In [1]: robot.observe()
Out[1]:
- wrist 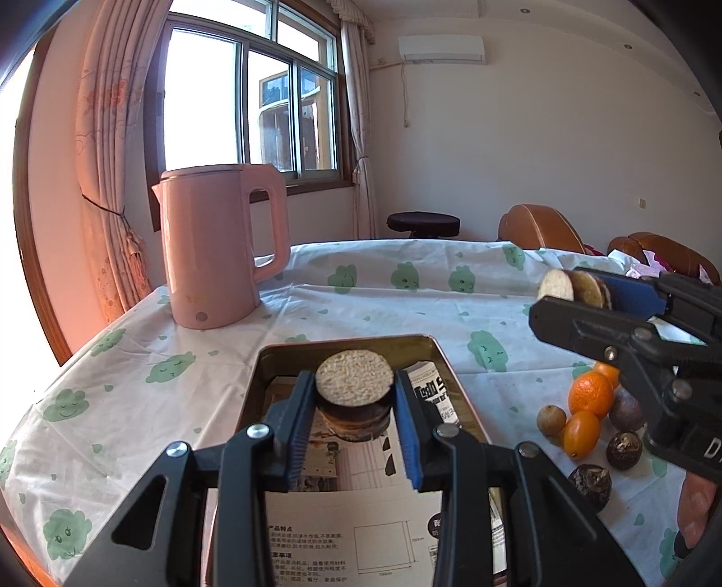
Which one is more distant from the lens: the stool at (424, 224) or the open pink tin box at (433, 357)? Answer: The stool.
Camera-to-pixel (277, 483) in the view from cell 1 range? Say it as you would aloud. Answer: Seven centimetres.
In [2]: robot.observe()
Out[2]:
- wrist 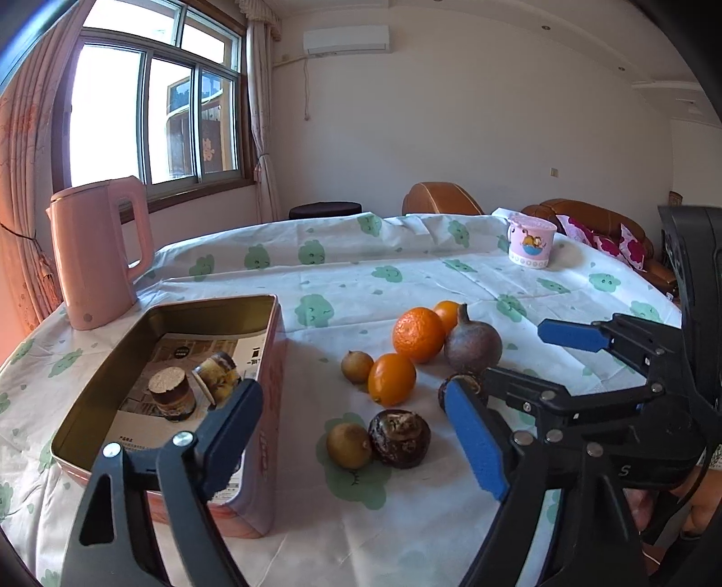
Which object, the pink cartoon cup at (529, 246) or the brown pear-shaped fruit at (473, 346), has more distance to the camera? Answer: The pink cartoon cup.
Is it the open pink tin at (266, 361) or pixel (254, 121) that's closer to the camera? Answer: The open pink tin at (266, 361).
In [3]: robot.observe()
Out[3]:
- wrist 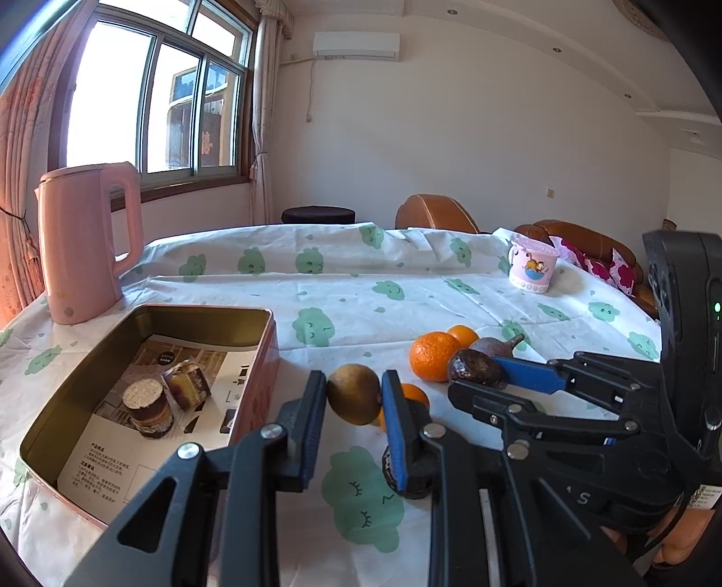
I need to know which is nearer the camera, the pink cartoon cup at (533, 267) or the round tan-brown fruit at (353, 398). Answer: The round tan-brown fruit.
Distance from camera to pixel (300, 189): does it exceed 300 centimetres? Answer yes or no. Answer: No.
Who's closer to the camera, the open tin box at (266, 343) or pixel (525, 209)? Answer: The open tin box at (266, 343).
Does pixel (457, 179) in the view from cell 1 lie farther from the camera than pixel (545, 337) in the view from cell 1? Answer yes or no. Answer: Yes.
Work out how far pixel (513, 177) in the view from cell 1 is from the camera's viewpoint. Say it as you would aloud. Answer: One hundred ninety-four centimetres.
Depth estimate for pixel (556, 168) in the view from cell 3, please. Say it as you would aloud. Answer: Two hundred two centimetres.
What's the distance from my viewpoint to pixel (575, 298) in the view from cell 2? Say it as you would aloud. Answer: Thirty-three centimetres.
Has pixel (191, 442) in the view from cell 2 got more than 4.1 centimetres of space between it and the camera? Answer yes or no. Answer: Yes.
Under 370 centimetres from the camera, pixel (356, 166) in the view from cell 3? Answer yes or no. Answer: Yes.
